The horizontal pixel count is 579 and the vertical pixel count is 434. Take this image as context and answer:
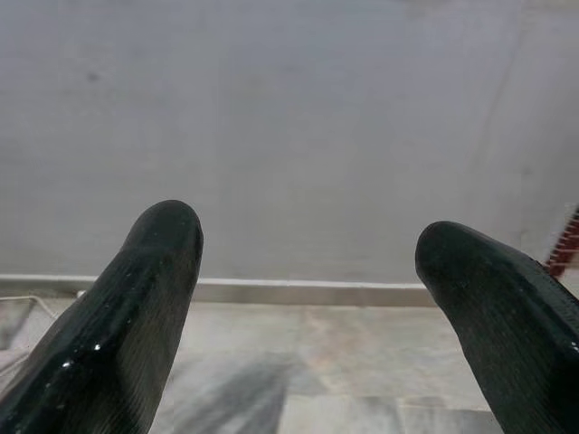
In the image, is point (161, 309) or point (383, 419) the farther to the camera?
point (383, 419)

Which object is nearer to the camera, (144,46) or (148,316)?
(148,316)

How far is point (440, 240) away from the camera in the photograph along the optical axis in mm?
94

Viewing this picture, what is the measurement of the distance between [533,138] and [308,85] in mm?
523

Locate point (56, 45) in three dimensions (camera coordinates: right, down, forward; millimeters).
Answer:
(-502, -361, 778)

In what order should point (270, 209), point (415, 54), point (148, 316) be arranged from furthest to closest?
point (270, 209) → point (415, 54) → point (148, 316)

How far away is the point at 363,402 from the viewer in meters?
0.850

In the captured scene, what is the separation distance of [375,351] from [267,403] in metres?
0.311

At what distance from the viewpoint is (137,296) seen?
0.205 feet

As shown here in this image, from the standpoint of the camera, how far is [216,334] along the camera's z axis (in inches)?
38.58

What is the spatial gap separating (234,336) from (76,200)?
0.525m

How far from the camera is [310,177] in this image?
2.849ft

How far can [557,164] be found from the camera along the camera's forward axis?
2.808ft

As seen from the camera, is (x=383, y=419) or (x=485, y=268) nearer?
(x=485, y=268)

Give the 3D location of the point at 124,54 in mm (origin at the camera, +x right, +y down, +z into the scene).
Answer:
(-358, -341, 776)

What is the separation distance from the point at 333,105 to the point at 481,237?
0.755 meters

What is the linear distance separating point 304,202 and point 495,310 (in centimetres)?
83.0

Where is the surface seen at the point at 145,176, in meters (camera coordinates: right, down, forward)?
(-0.347, -0.090, 0.862)

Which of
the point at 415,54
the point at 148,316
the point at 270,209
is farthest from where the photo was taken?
the point at 270,209

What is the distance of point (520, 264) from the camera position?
0.073 metres

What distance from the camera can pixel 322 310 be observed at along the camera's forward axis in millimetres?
1065

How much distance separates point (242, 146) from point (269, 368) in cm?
54.3

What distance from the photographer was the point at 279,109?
0.802 metres
